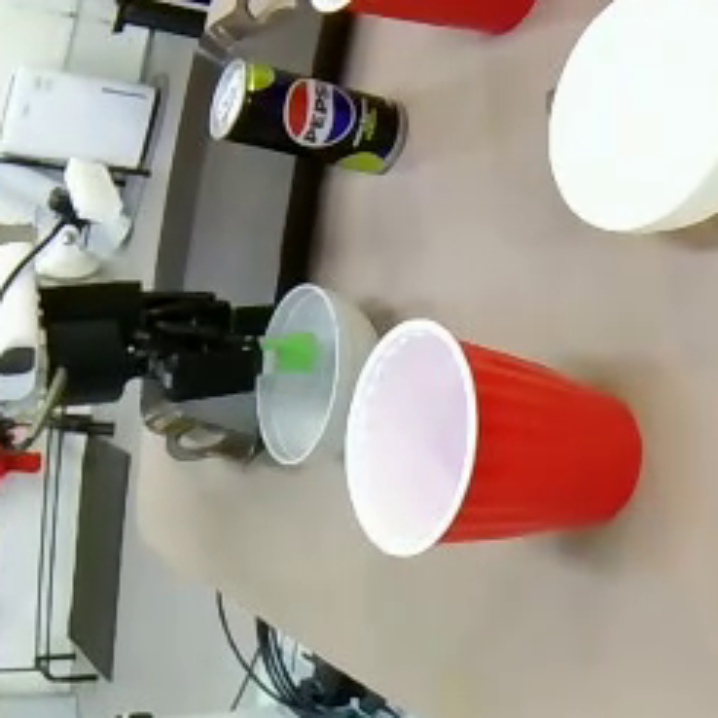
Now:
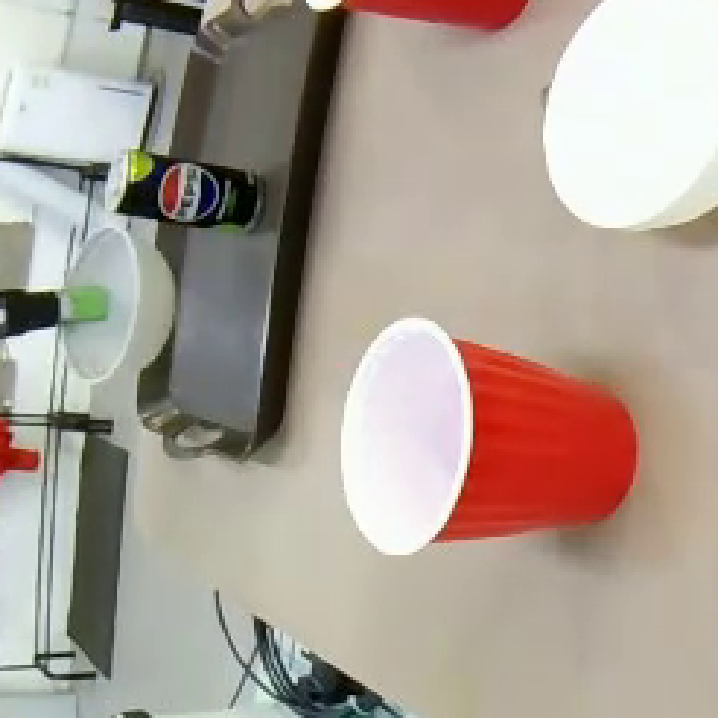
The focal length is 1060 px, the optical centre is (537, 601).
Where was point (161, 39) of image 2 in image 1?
[165, 42]
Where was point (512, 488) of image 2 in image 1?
[516, 490]
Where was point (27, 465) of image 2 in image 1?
[29, 467]
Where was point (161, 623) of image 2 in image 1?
[163, 625]
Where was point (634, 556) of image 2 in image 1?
[638, 558]
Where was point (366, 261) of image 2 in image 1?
[370, 263]
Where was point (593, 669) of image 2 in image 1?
[597, 672]
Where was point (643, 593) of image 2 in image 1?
[647, 596]
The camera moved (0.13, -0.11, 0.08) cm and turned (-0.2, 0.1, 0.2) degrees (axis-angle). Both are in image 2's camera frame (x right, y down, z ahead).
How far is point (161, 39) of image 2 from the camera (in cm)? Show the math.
Match in image 1: (165, 42)
Lens distortion: too large to triangulate
Estimated depth ≈ 330.2 cm
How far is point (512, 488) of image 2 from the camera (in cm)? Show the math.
Match in image 1: (516, 490)
Lens distortion: small
With the camera's turn undone = (516, 490) rotated by (0.2, -0.1, -0.2) degrees = (514, 486)
Disparity in x = 514 - 512 = 2 px, too small to triangulate
Estimated depth ≈ 42.4 cm
